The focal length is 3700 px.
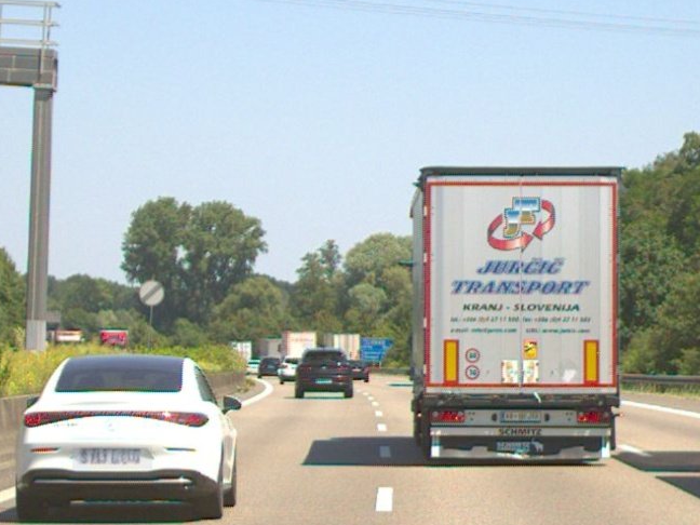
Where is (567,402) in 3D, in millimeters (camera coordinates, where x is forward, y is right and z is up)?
(47116, 2769, -1773)

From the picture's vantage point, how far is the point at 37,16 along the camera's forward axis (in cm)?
7607

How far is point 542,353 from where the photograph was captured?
46.7 m

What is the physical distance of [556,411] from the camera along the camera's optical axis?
47.1 meters

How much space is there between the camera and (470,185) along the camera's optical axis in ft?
154

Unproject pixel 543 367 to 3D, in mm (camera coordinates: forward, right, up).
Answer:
(46744, 2449, -1316)

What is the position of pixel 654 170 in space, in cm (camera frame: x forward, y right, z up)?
(4657, 383, 115)

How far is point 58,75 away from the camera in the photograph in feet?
246

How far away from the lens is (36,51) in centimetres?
7513

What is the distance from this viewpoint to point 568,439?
47.1m

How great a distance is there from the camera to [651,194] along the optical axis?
4701 cm

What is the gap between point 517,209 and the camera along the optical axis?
46.9 metres
